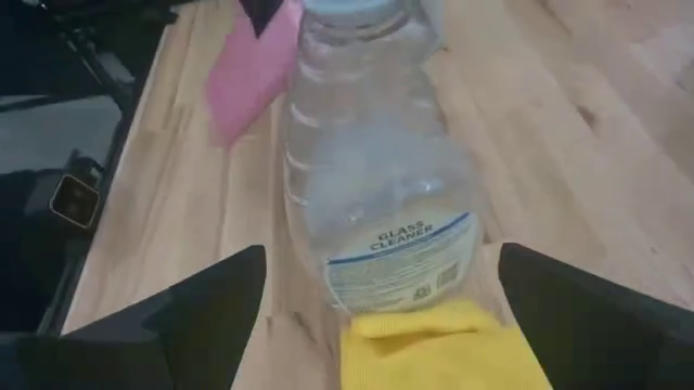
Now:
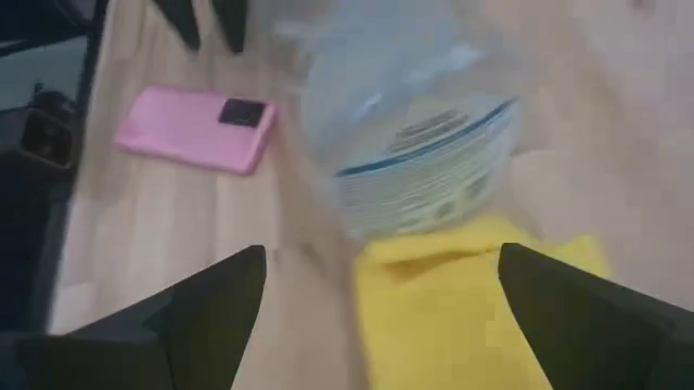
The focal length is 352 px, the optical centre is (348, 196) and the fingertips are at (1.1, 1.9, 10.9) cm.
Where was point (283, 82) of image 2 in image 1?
[287, 186]
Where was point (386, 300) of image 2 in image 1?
[370, 370]
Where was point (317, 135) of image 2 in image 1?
[314, 232]
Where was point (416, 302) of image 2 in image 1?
[399, 375]
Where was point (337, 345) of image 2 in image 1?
out of view
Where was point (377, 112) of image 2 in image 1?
[363, 215]
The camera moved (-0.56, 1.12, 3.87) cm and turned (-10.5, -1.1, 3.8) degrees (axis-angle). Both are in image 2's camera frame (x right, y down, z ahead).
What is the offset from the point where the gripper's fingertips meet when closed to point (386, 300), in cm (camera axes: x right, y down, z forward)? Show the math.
Same point in image 1: (370, 370)
Lens distortion: small
Corrected for the turn = (370, 370) rotated by (10.5, 1.1, -3.8) degrees = (384, 294)
Shift in y = 294 - 300 = -6 px, too small to triangulate
Depth by eye ~ 20.3 cm
Right of the camera = (x - centre x) * depth / focal length = (386 - 348) * 20.3 / 352 = 2.2 cm
Down from the camera = (y - centre y) * depth / focal length = (300 - 196) * 20.3 / 352 = 6.0 cm
From the fingertips = (right, down, depth) - fingertips = (2.2, 6.0, 20.3) - (1.1, 1.9, 10.9) = (1.1, 4.1, 9.4) cm
Would closing now pinch that exact spot? no
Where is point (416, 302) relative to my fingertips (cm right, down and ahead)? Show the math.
Same point in image 1: (399, 375)
Lens distortion: small
Corrected for the turn = (399, 375) rotated by (10.5, 1.1, -3.8) degrees = (411, 297)
Shift in x = 411 - 416 = -5 px, too small to triangulate
Depth by eye ~ 19.7 cm
Right of the camera = (x - centre x) * depth / focal length = (416 - 348) * 19.7 / 352 = 3.8 cm
Down from the camera = (y - centre y) * depth / focal length = (302 - 196) * 19.7 / 352 = 5.9 cm
From the fingertips = (right, down, depth) - fingertips = (3.8, 5.9, 19.7) - (1.1, 1.9, 10.9) = (2.7, 4.0, 8.8) cm
Would closing now pinch that exact spot? no
